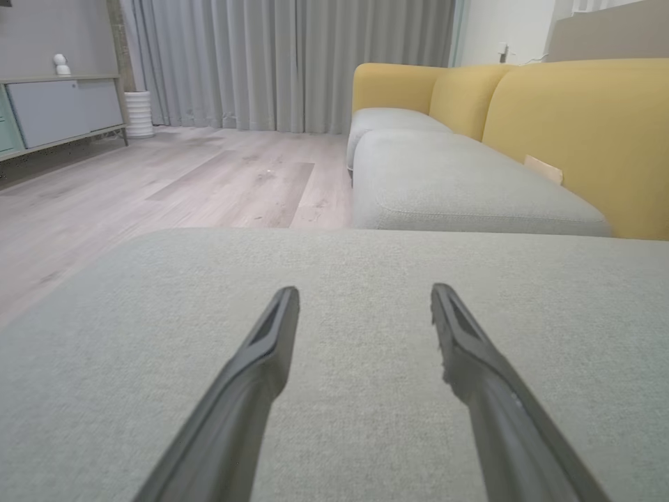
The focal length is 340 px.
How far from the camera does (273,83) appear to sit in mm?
3578

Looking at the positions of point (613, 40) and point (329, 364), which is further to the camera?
point (613, 40)

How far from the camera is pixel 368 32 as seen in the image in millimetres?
3332

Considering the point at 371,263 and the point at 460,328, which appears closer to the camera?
the point at 460,328

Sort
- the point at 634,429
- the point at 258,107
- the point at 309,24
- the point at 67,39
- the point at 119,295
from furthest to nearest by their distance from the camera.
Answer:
the point at 258,107
the point at 309,24
the point at 67,39
the point at 119,295
the point at 634,429

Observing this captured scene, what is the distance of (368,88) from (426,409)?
289.1cm

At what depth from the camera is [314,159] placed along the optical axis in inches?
102.28

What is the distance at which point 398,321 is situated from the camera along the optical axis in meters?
0.30

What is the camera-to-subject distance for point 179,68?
3566mm

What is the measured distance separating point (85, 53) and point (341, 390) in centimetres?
355.5

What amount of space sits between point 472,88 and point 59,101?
2341mm

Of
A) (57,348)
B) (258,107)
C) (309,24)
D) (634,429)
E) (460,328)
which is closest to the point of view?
(460,328)

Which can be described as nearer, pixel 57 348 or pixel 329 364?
pixel 329 364

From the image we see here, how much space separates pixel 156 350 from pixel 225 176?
1950 millimetres

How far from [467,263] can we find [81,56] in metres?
3.47

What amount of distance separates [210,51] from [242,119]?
2.193 feet

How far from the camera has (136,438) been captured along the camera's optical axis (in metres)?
0.21

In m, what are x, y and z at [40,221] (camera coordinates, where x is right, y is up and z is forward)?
(-1.198, 0.120, 1.451)

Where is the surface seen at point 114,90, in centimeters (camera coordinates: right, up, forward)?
(-159.4, 116.3, 259.9)

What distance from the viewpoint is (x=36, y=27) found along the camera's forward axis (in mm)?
2293

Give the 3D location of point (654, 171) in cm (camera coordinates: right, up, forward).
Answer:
(66.7, 16.8, 64.2)

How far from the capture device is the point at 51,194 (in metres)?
1.74

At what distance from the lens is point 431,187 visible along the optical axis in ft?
2.52
